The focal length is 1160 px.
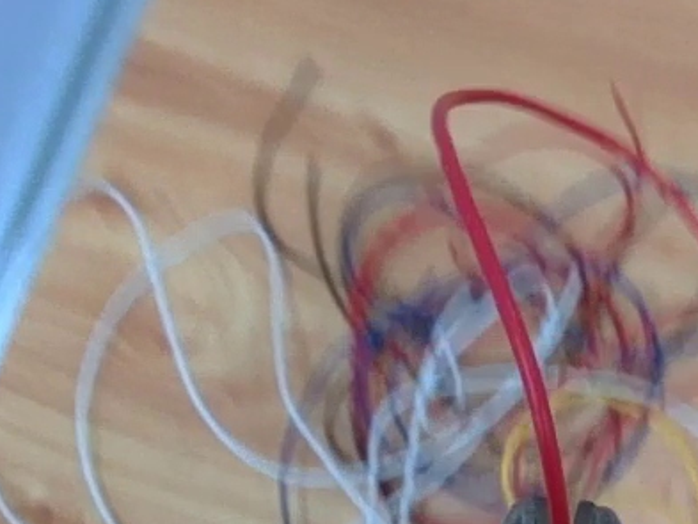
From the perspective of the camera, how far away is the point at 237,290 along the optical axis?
44.1 cm

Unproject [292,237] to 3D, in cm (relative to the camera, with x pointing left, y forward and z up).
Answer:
(1.9, 43.9, 0.8)

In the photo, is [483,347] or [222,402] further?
[222,402]

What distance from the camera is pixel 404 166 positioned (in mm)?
433

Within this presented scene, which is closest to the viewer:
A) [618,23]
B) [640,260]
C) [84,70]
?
[640,260]

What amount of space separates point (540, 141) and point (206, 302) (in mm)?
136

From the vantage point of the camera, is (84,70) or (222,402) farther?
(84,70)

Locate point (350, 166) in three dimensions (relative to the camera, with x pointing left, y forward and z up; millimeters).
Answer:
(-3, 440, 35)

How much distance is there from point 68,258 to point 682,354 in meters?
0.23

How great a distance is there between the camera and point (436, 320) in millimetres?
412

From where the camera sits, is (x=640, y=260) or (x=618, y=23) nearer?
(x=640, y=260)

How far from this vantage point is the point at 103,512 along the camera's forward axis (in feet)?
1.42

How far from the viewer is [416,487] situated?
39.3 centimetres

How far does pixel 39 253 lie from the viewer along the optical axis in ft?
1.54

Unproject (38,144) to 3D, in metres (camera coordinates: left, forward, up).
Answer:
(0.118, 0.492, 0.044)

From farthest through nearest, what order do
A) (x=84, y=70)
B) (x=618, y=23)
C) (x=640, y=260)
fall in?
(x=84, y=70) > (x=618, y=23) > (x=640, y=260)

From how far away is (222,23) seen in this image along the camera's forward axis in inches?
18.58

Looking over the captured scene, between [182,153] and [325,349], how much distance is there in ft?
0.32

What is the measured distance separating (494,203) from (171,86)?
5.39 inches

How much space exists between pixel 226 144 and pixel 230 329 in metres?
0.07

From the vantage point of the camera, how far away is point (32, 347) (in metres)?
0.46

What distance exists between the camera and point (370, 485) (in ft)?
1.29
